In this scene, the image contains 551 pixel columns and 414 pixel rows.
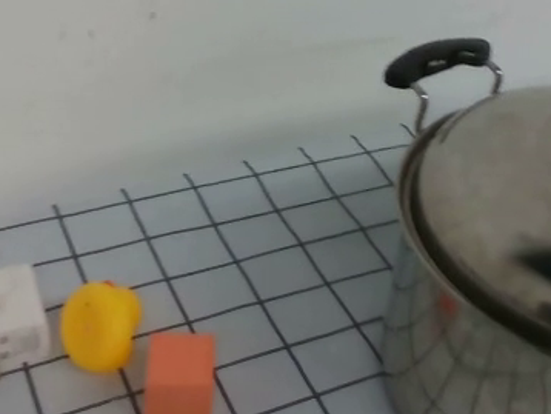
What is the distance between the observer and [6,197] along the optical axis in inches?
25.33

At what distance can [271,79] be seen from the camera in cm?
67.9

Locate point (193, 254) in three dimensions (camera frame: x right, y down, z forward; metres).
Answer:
(-0.055, 0.032, 0.626)

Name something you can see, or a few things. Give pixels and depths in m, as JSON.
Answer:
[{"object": "steel pot", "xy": [516, 390], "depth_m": 0.433}, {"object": "gridded white table", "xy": [285, 297], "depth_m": 0.603}]

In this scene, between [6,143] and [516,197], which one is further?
[6,143]

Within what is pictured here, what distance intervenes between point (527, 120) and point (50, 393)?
30.0cm

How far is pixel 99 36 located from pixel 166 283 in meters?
0.166

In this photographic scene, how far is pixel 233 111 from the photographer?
2.239ft

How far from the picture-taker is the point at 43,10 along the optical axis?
0.573 m

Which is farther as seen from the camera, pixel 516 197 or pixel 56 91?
pixel 56 91

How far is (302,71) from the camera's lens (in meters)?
0.687

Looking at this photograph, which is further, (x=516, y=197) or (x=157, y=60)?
(x=157, y=60)

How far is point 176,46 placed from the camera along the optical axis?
62.9 centimetres

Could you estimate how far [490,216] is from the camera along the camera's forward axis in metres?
0.439

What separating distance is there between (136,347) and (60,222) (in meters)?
0.127

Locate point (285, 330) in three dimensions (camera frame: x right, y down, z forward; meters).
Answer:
(0.006, 0.076, 0.582)

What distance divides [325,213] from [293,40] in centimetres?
12.8

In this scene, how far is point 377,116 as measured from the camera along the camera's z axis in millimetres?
745
